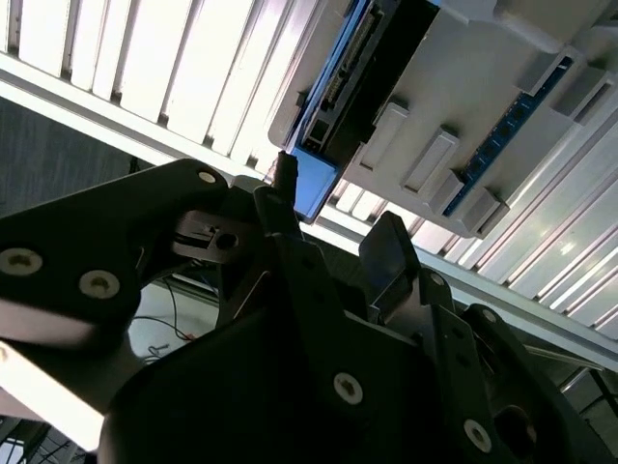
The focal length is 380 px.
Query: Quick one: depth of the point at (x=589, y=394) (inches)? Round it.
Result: Approx. 57 inches.
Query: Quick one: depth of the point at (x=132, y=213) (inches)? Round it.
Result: Approx. 3 inches.
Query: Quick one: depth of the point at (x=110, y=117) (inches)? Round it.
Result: Approx. 12 inches.
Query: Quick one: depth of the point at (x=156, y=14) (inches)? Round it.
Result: Approx. 11 inches.
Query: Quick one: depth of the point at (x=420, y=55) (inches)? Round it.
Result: Approx. 11 inches.
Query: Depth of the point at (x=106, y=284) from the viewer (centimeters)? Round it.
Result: Approx. 7 centimeters.
